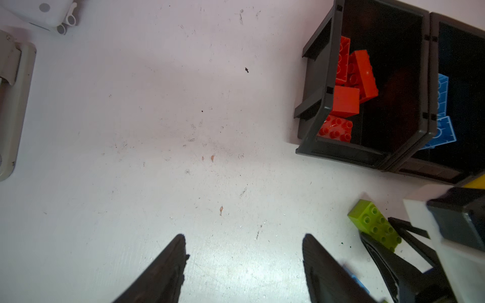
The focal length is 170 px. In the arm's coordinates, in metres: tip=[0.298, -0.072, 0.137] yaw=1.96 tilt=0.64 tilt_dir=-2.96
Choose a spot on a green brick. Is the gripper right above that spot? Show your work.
Green brick: at (366, 217)
Going straight down, the gripper lands at: (226, 207)
Offset right in the image ≈ 0.180 m
Offset up in the image ≈ -0.012 m
Image right, in the arm's axes = (cos(yaw), sin(yaw)) = (cos(1.96), sin(1.96)) = (-0.379, 0.925)
Image up, in the arm's axes = (-sin(yaw), cos(yaw)) = (-0.925, -0.379)
Move = offset right × image right + offset up × image up = 0.180 × (-0.379, 0.925) + (-0.012) × (-0.925, -0.379) = (-0.057, 0.171) m
Target = tip + move = (0.298, -0.072) + (-0.057, 0.171) = (0.241, 0.099) m
Distance to move = √((-0.057)² + 0.171²) = 0.180 m
Lined up (within 0.02 m)? 0.180 ≥ 0.02, so no
